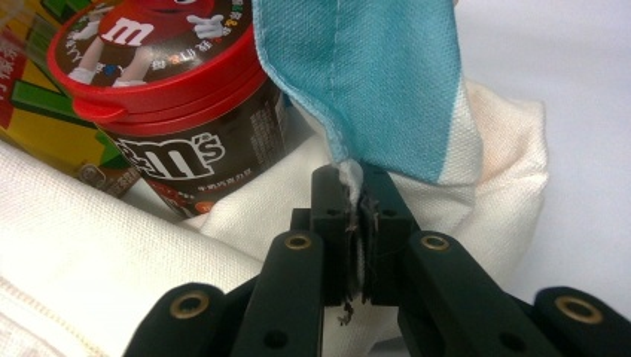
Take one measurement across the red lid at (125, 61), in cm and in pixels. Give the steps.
True size ≈ 5.7 cm
Opposite edges: (48, 61), (256, 61)
Size in the image = 256 − 48 = 208 px
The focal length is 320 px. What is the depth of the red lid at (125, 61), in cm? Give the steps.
Distance from the camera = focal length × true size ÷ size in the image = 320 × 5.7 ÷ 208 = 8.8 cm
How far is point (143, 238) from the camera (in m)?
0.106
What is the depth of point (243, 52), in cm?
8.9
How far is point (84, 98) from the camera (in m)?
0.083
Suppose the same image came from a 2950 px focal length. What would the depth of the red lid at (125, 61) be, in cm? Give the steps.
Distance from the camera = focal length × true size ÷ size in the image = 2950 × 5.7 ÷ 208 = 80.8 cm
